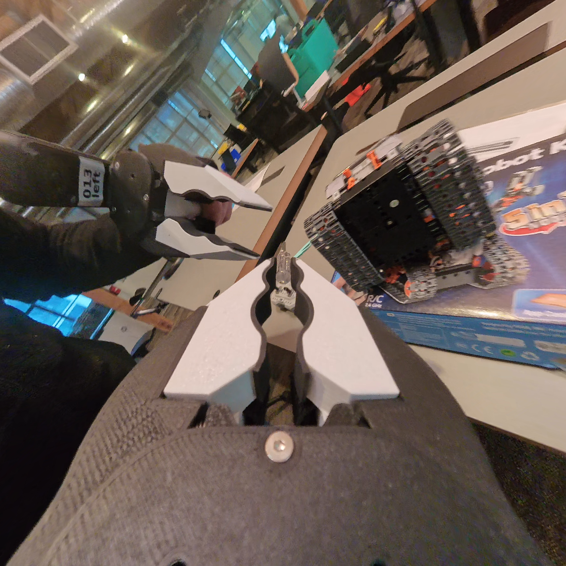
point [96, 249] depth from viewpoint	33 cm
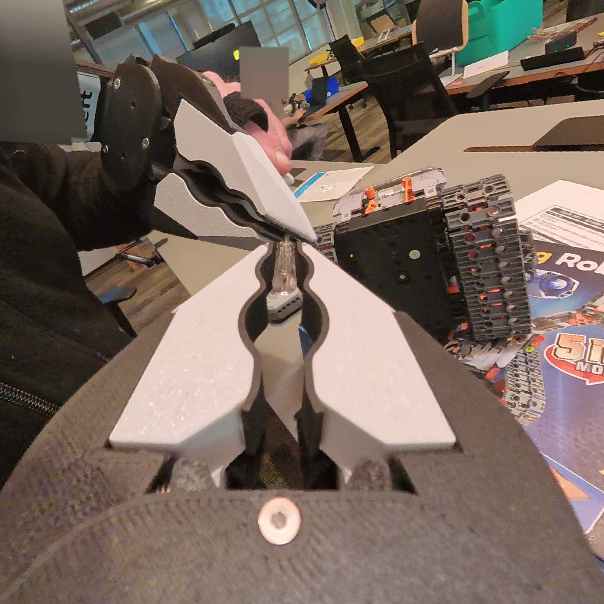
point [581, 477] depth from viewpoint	21 cm
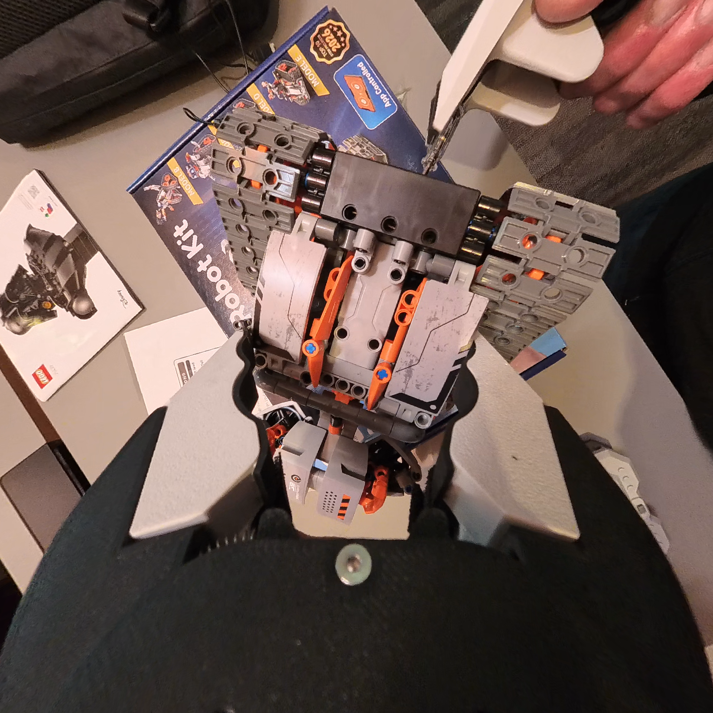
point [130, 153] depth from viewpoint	32 cm
